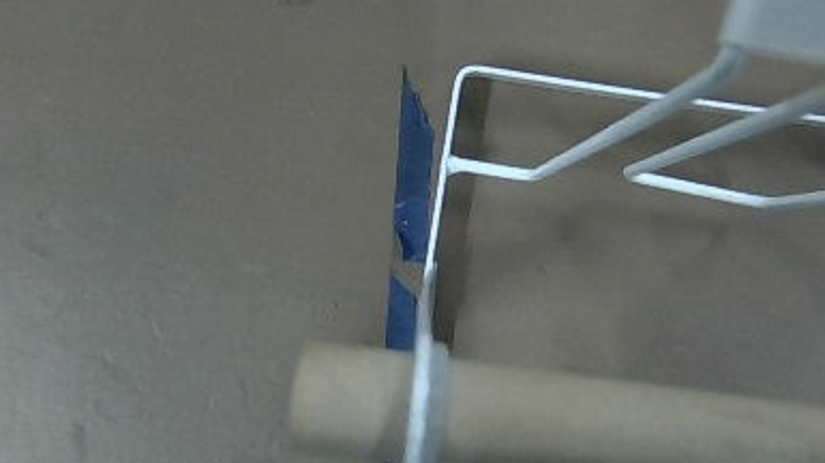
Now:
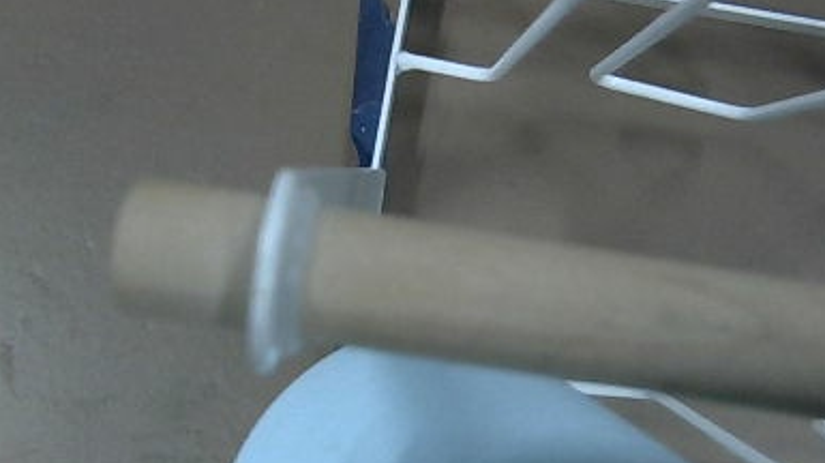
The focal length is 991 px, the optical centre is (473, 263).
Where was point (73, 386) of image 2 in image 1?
[140, 462]
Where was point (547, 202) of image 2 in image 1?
[574, 285]
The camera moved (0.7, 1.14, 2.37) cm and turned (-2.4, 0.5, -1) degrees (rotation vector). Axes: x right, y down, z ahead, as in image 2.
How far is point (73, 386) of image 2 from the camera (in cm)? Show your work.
Same point in image 1: (140, 462)
Lens distortion: small
With the camera's turn undone = (140, 462) rotated by (2.4, -0.5, 1) degrees = (130, 414)
Parallax in x = 130 − 73 = 57 px
Pixels from centre = 130 − 473 = -343 px
Depth = (focal length × move right − pixels from centre × move ahead) / parallax = (991 × 0.7 − (-343) × 2.37) / 57 = (693.7 − (-812.91)) / 57 = 1506.61 / 57 = 26.4 cm
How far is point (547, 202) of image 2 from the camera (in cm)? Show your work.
Same point in image 1: (574, 285)
Lens distortion: small
With the camera's turn undone = (574, 285) rotated by (2.4, -0.5, 1) degrees = (565, 245)
Parallax in y = 245 − 202 = 43 px
Pixels from centre = 245 − 263 = -18 px
Depth = (focal length × move down − pixels from centre × move ahead) / parallax = (991 × 1.14 − (-18) × 2.37) / 43 = (1129.74 − (-42.66)) / 43 = 1172.4 / 43 = 27.3 cm
